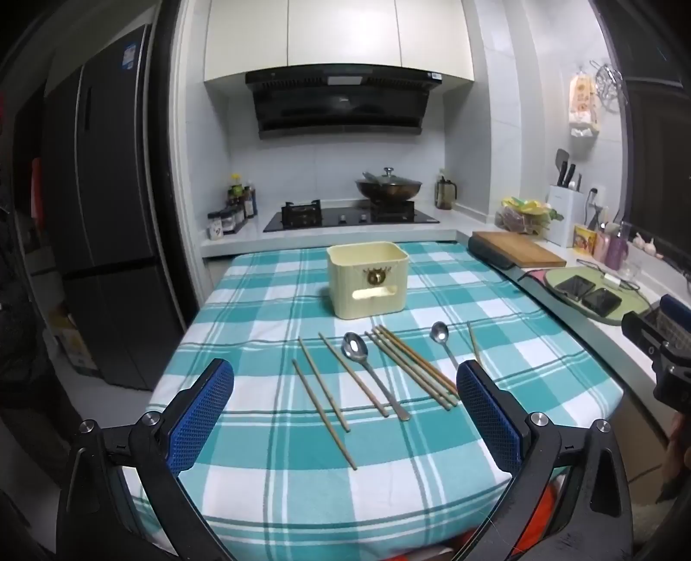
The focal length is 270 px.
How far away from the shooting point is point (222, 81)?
84.8cm

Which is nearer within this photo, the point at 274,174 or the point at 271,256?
the point at 271,256

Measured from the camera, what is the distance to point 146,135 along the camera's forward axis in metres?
0.65

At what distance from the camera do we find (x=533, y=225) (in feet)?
2.95

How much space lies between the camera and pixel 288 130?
1256 millimetres

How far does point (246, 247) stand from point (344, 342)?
649 millimetres

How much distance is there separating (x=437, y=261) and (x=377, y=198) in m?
0.47

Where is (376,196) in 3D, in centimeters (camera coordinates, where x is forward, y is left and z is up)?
(114.1, -15.0, 39.9)

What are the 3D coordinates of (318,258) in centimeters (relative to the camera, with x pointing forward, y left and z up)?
(89.2, 8.3, 9.1)

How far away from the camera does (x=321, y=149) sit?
1.33m

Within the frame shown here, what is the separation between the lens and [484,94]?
85.7 centimetres

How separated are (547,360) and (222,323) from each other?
683 millimetres

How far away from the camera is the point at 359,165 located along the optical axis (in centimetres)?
139.2

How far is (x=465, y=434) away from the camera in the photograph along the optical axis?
287mm

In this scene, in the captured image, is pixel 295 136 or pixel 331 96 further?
pixel 295 136

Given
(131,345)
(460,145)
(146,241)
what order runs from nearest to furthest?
1. (146,241)
2. (131,345)
3. (460,145)

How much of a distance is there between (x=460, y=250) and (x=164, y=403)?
1.00m

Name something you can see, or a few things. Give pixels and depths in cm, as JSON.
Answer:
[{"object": "kitchen stove", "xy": [350, 218], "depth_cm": 116.5}]
